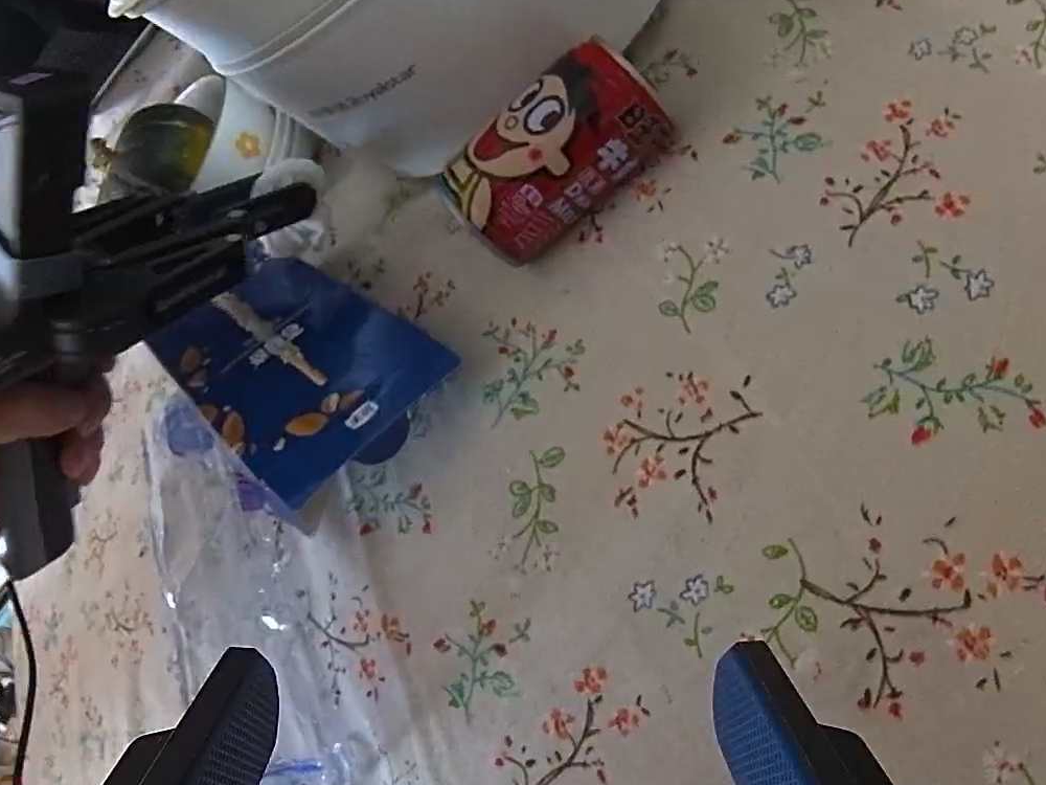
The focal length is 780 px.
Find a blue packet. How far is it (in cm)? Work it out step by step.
Position in the image: (299, 378)
Edges: (223, 439), (377, 304)
Size in pixels = sqrt((377 - 223)**2 + (439 - 304)**2) = 205 px
Actual size ~ 8.8 cm
Depth = focal length * actual size / size in pixels = 780 * 8.8 / 205 = 33.5 cm
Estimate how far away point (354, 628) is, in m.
0.306
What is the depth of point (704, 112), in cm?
27.9
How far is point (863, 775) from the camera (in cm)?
6.7
